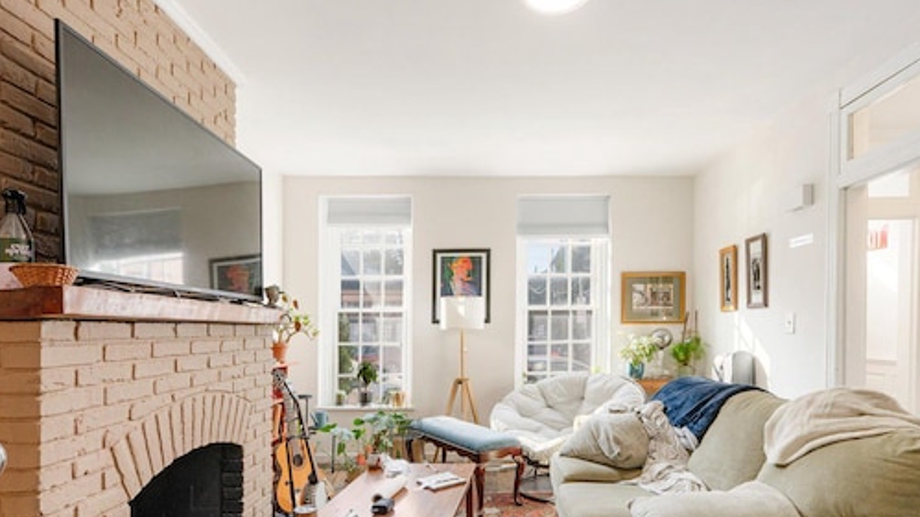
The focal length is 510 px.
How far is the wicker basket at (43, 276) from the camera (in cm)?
129.9
